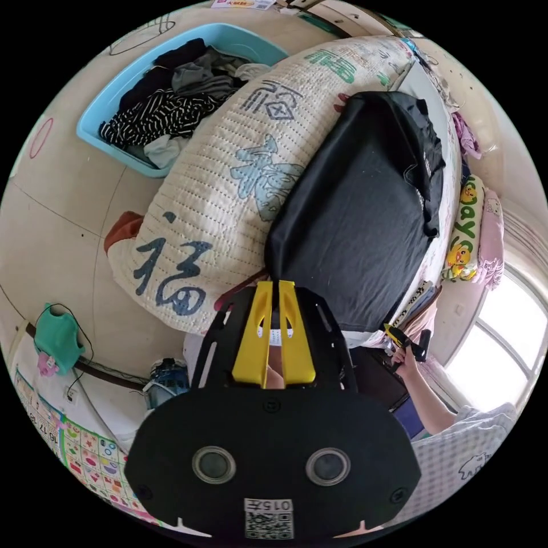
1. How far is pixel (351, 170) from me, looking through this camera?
It's roughly 177 millimetres from the lens.
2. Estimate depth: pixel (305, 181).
Estimated at 167 millimetres.
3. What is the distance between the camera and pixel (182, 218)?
Depth: 145 millimetres.
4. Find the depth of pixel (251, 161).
Roughly 146 millimetres.
